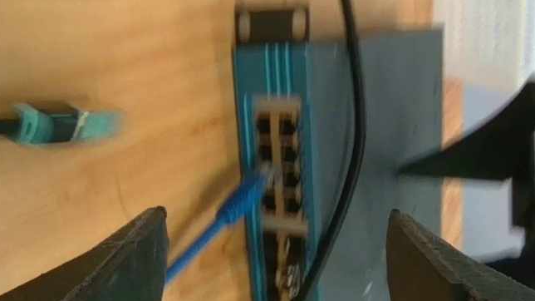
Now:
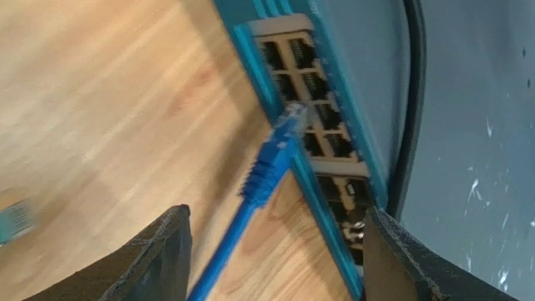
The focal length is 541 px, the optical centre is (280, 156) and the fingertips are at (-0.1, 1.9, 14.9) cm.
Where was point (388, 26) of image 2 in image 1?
[343, 131]
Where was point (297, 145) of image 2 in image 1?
[260, 195]
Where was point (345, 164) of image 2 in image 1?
[290, 220]
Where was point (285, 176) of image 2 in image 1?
[241, 220]
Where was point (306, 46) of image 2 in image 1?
[291, 120]
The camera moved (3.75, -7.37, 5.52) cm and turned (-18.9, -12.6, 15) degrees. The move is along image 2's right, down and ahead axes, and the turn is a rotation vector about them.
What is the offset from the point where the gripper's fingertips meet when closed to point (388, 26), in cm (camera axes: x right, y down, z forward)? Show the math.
Same point in image 1: (343, 131)
Lens distortion: small
Corrected for the turn = (343, 131) rotated by (18.9, 12.6, -15) degrees = (443, -98)
Parallax in y = -98 - 26 = -124 px
Pixels from centre = -98 - 156 = -254 px
Depth = (focal length · move down - pixels from centre · move ahead) / parallax = (541 · (-7.37) - (-254) · 5.52) / (-124) = (-3987.17 - (-1402.08)) / (-124) = -2585.09 / (-124) = 20.8 cm
Right of the camera = (x - centre x) · depth / focal length = (388 - 280) · 20.8 / 541 = 4.2 cm
Down from the camera = (y - centre y) · depth / focal length = (26 - 156) · 20.8 / 541 = -5.0 cm
From the fingertips = (right, down, depth) - fingertips = (4.2, -5.0, 20.8) - (-0.1, 1.9, 14.9) = (4.3, -6.9, 5.9) cm
If I closed now, would that point be between the fingertips? no
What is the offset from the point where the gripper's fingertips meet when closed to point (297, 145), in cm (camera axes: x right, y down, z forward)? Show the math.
Same point in image 1: (260, 195)
Lens distortion: small
Corrected for the turn = (260, 195) rotated by (18.9, 12.6, -15) degrees = (368, 2)
Parallax in y = 2 - 145 = -143 px
Pixels from centre = 2 - 156 = -154 px
Depth = (focal length · move down - pixels from centre · move ahead) / parallax = (541 · (-7.37) - (-154) · 5.52) / (-143) = (-3987.17 - (-850.08)) / (-143) = -3137.09 / (-143) = 21.9 cm
Right of the camera = (x - centre x) · depth / focal length = (297 - 280) · 21.9 / 541 = 0.7 cm
Down from the camera = (y - centre y) · depth / focal length = (145 - 156) · 21.9 / 541 = -0.4 cm
From the fingertips = (right, down, depth) - fingertips = (0.7, -0.4, 21.9) - (-0.1, 1.9, 14.9) = (0.8, -2.3, 7.0) cm
If I closed now, would that point be between the fingertips? no
